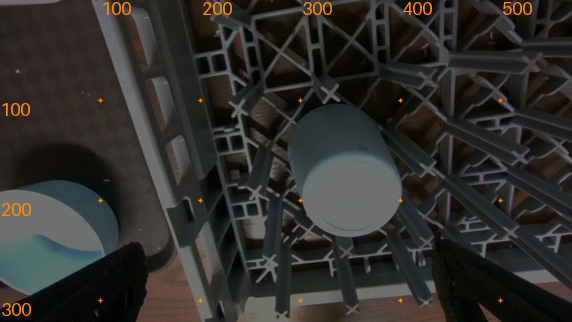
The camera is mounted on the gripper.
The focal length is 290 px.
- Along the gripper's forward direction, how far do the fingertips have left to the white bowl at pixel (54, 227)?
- roughly 0.172 m
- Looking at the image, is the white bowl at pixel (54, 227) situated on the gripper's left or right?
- left
